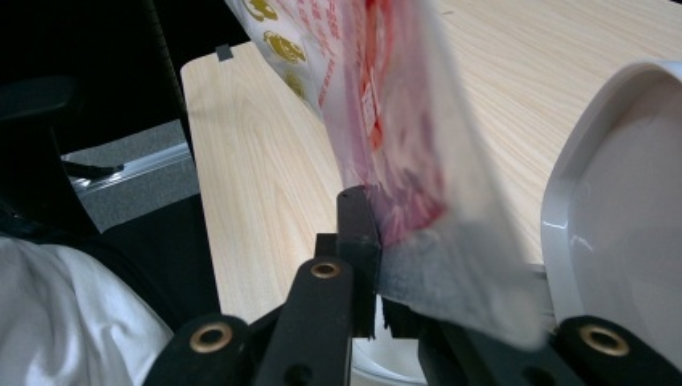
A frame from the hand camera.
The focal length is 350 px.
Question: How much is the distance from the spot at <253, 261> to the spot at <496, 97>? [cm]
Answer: 28.5

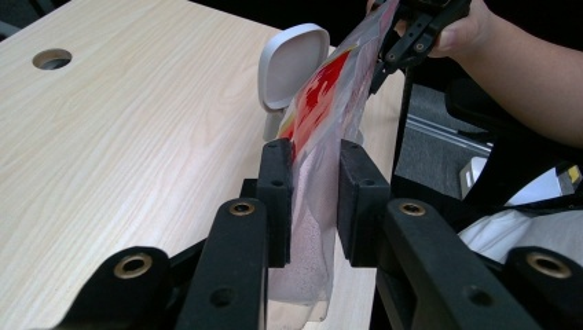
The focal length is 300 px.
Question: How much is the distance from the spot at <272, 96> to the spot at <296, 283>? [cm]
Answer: 21.1

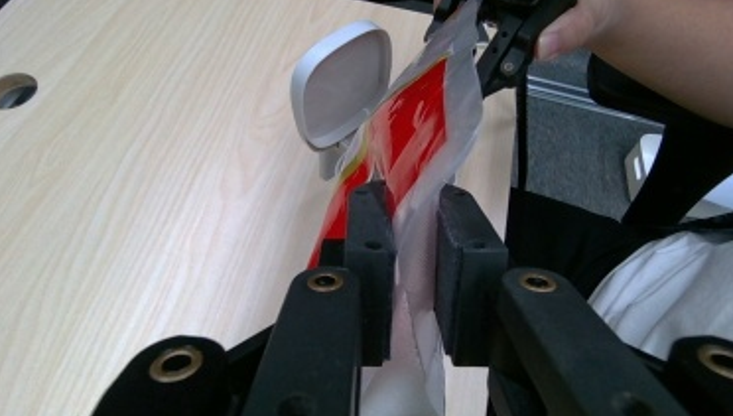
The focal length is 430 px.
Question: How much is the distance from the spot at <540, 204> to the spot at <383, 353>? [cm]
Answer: 46.9

